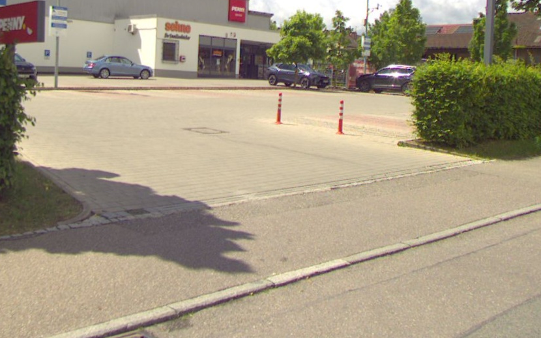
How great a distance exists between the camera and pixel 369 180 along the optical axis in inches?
384

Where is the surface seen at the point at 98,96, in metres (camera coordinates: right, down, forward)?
(-5.92, -2.34, 21.63)

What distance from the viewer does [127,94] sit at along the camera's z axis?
2400 cm

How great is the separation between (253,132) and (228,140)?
1519mm

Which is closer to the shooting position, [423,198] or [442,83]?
[423,198]

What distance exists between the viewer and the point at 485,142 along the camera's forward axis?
1436 centimetres

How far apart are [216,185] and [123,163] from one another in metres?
1.61

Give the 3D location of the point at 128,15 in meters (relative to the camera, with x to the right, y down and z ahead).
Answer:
(-10.55, -10.85, 46.31)

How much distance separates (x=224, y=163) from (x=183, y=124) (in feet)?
14.3

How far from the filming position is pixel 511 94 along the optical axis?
1496 centimetres

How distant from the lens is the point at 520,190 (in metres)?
9.94

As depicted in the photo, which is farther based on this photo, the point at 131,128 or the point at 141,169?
the point at 131,128

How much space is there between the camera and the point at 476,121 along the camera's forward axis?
1427 centimetres

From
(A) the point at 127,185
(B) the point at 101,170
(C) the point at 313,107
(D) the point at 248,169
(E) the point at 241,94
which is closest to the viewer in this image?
(A) the point at 127,185

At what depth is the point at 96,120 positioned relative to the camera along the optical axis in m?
13.3

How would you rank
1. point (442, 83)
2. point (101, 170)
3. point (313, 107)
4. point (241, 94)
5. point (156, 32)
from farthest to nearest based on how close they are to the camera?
point (156, 32), point (241, 94), point (313, 107), point (442, 83), point (101, 170)

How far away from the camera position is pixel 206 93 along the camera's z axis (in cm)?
2659

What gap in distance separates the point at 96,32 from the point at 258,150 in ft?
126

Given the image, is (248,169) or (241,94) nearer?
(248,169)

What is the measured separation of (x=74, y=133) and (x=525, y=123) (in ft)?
34.0

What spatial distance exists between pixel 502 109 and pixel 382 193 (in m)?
6.95

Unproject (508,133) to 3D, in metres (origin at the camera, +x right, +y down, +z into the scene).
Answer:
(5.26, -0.81, 15.41)

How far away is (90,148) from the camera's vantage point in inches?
391
